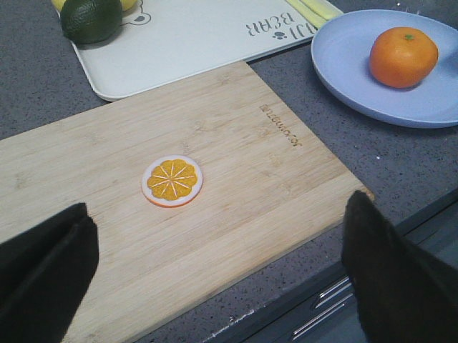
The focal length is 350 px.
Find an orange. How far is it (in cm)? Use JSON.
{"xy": [404, 55], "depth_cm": 39.7}
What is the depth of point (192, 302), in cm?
26.7
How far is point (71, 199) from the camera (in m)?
0.319
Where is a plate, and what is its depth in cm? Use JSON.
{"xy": [342, 43], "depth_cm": 48.4}
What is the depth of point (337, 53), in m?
0.471
